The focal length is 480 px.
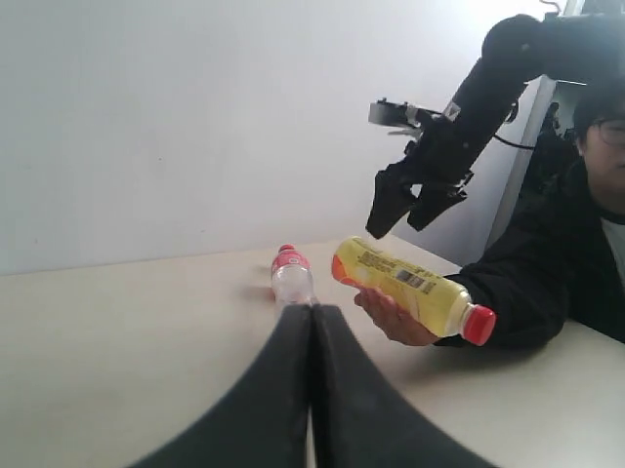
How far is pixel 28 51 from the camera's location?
1.973 feet

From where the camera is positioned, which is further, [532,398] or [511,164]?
[511,164]

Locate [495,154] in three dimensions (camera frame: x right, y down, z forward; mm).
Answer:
(545, -171, 1424)

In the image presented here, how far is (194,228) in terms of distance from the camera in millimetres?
829

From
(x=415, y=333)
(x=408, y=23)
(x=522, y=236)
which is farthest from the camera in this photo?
(x=408, y=23)

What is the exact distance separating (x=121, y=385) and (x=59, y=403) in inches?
2.25

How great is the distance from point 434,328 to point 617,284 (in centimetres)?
46.7

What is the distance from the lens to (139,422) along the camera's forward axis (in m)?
0.44

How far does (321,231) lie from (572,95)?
993 millimetres

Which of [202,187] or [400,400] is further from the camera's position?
[202,187]

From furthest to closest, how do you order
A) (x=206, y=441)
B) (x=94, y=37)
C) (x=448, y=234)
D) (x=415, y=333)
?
(x=448, y=234), (x=94, y=37), (x=415, y=333), (x=206, y=441)

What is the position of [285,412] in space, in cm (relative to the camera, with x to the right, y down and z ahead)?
(-0.4, 3.0, 7.1)

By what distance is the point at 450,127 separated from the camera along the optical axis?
0.44 meters

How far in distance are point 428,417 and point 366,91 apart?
2.126 ft

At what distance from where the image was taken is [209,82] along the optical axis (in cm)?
75.5

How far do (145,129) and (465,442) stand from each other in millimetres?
584

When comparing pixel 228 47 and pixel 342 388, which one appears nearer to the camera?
pixel 342 388

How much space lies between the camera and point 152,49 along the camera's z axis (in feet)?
2.25

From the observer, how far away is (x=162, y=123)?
73.2cm

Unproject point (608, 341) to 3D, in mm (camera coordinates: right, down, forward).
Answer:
(470, 204, 767)

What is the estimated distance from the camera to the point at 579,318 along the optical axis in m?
0.81

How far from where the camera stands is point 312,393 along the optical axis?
0.334 feet

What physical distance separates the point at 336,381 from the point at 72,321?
0.58 m
